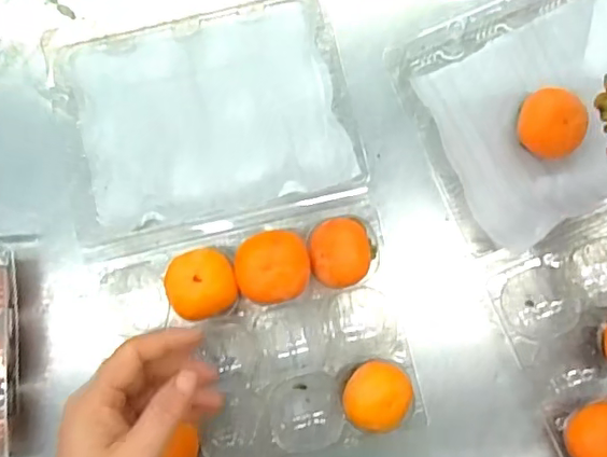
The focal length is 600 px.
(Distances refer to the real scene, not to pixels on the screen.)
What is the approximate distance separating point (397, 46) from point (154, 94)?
0.191 m

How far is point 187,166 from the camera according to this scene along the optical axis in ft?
1.526

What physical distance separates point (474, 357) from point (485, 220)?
106 millimetres

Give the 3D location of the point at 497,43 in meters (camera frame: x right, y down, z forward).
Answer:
(0.151, -0.143, 0.464)

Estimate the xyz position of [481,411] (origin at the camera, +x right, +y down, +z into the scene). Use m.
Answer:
(0.136, 0.139, 0.457)

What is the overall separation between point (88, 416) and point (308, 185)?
22.0 centimetres

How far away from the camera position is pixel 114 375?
1.074 feet

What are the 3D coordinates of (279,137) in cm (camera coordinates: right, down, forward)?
(-1.9, -7.1, 46.5)

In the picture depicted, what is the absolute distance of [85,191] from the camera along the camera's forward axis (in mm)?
461

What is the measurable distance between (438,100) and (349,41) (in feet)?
0.280

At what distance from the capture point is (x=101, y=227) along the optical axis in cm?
46.1

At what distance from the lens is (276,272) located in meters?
0.420

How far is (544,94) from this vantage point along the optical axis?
1.435 ft

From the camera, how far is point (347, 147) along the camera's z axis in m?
0.451

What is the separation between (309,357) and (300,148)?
0.161m

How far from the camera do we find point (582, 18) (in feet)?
1.526

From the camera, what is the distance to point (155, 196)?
18.24 inches

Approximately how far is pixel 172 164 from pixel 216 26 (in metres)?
0.115
